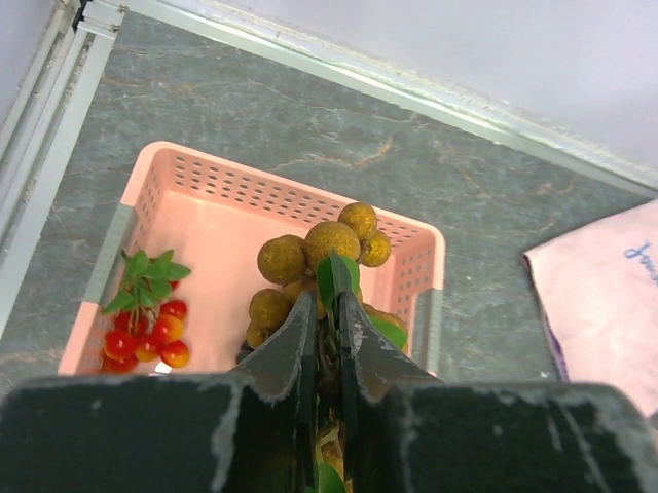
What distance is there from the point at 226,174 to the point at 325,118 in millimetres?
189

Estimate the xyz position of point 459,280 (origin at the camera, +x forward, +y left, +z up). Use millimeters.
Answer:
(508, -157, -44)

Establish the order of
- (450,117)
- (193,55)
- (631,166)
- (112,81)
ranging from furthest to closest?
(631,166), (450,117), (193,55), (112,81)

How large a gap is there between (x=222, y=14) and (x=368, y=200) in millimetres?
290

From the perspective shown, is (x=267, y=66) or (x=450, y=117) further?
(x=450, y=117)

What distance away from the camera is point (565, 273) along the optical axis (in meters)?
0.552

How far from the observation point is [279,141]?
473 mm

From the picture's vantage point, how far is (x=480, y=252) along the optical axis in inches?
21.00

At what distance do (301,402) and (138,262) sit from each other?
27.9 centimetres

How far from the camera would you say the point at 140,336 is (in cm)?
33.7

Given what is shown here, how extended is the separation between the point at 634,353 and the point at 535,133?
35.6 centimetres

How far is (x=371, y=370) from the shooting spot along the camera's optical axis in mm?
78

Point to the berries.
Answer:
(331, 247)

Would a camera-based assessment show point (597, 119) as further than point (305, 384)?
Yes

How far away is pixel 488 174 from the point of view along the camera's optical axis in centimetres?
57.9

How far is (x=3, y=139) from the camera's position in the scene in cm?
37.0

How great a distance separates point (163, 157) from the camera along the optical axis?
0.347 m

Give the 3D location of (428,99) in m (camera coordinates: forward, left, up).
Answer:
(0.572, -0.133, 0.210)
